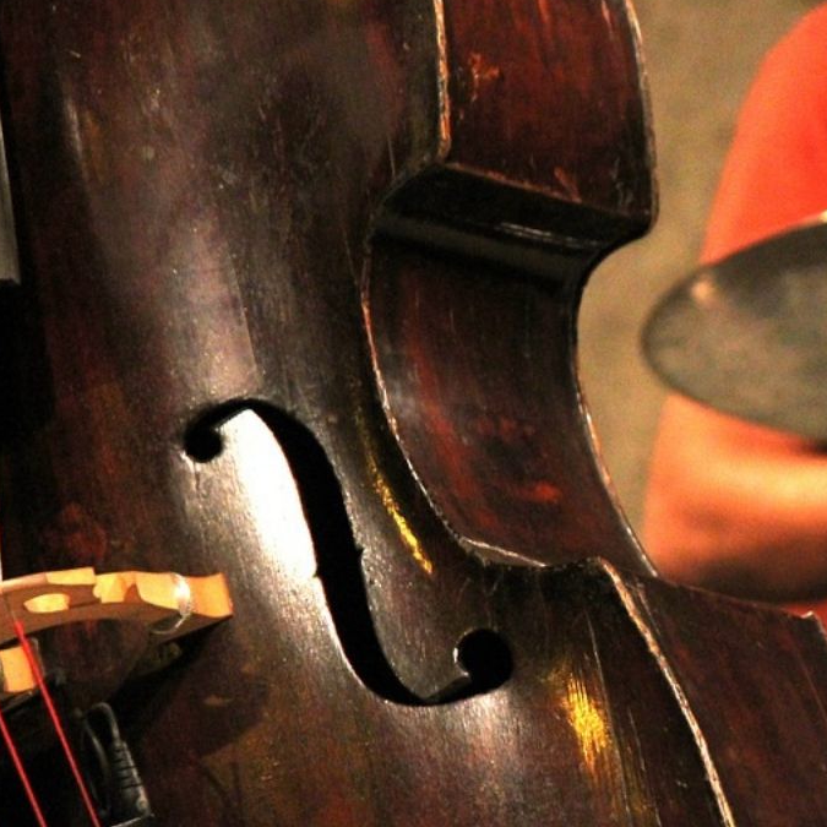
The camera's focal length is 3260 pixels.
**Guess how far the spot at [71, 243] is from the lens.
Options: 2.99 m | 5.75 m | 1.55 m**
1.55 m

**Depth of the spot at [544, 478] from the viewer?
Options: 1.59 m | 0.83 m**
1.59 m

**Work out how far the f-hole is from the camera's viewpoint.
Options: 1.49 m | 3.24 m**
1.49 m

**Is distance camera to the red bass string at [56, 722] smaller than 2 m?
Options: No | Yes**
Yes

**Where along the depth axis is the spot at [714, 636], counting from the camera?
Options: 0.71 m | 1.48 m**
1.48 m

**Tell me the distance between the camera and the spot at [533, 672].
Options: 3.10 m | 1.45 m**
1.45 m

